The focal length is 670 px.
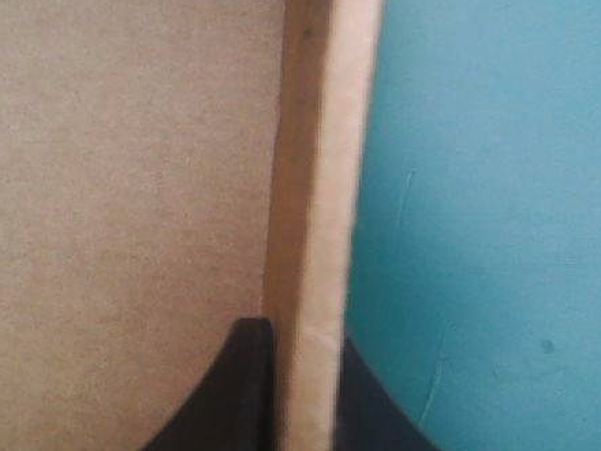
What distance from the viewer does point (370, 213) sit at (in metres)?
0.22

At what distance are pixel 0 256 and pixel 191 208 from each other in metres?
0.05

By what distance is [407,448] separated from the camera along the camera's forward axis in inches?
3.18

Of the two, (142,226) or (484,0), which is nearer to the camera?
(142,226)

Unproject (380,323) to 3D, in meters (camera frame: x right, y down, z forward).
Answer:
(0.026, 0.032, 0.223)

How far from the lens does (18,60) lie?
15.2 cm

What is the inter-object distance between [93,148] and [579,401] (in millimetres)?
165

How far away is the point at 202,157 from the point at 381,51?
3.63 inches

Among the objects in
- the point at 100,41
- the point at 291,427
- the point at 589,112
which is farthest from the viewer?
the point at 589,112

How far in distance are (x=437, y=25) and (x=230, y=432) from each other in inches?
6.67

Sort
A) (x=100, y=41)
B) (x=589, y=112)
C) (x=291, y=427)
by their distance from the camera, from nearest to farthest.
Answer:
1. (x=291, y=427)
2. (x=100, y=41)
3. (x=589, y=112)

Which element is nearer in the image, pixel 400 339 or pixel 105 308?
pixel 105 308

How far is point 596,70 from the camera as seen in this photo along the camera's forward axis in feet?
0.69

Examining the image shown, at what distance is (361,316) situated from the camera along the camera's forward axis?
0.735ft

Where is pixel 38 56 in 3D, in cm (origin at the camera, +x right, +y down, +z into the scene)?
(-6.0, -3.9, 15.1)

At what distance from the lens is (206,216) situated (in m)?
0.15

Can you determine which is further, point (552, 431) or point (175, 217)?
point (552, 431)

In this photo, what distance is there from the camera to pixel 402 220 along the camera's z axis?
22.1 centimetres

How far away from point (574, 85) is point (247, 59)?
4.55 inches

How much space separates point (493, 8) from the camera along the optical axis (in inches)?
8.44

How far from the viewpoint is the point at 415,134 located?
8.62 inches

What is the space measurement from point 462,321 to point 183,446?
0.15 metres

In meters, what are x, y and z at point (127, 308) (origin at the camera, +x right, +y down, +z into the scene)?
(-0.041, 0.019, 0.159)
